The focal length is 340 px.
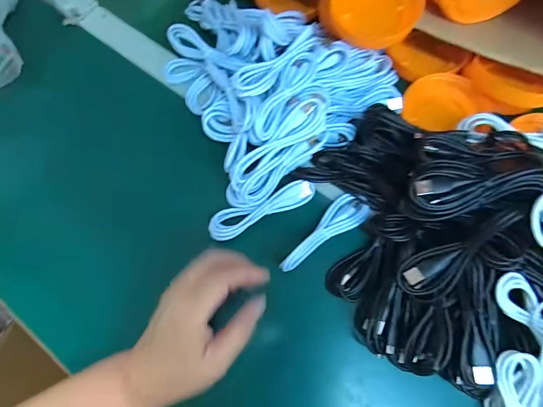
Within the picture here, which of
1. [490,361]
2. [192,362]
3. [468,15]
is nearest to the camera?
[192,362]

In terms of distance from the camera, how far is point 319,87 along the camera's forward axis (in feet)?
1.225

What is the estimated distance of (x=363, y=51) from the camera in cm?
38.6

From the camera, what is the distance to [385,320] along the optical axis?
12.07 inches

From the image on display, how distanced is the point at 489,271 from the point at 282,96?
0.245m

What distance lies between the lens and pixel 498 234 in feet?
0.951

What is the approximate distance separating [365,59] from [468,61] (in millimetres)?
127

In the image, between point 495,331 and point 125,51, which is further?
point 125,51

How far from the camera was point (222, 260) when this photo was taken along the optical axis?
11.32 inches

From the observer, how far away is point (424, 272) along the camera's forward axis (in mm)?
301

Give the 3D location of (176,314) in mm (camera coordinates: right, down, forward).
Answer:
(-73, 85, 259)

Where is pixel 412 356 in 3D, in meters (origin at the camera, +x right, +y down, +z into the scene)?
(0.123, 0.134, 0.300)

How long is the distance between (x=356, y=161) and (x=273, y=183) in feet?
0.302

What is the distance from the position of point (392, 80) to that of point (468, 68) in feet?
0.322

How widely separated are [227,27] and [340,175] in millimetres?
215

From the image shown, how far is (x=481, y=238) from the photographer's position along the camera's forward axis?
0.929 ft

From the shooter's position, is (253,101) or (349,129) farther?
(349,129)

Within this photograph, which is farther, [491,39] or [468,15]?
[491,39]

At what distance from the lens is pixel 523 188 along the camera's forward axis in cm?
28.4

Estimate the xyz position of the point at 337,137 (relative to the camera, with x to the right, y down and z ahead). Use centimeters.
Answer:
(7.3, -7.3, 38.1)

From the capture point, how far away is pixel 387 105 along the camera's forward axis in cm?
38.3

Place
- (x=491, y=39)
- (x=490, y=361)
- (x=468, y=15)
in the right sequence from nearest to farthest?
(x=490, y=361) < (x=468, y=15) < (x=491, y=39)

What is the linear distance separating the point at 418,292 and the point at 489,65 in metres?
0.277
